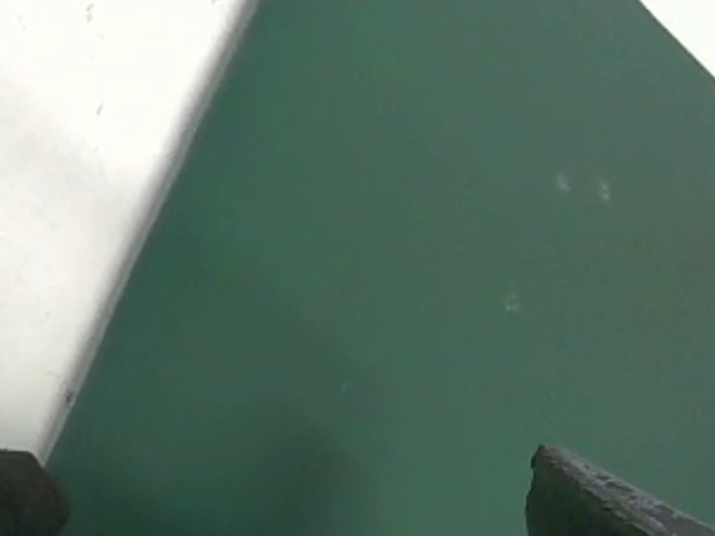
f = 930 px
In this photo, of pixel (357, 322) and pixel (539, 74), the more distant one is pixel (539, 74).
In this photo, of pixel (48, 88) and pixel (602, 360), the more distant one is pixel (602, 360).
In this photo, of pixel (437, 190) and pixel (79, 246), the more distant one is pixel (437, 190).
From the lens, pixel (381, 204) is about 22 cm away.
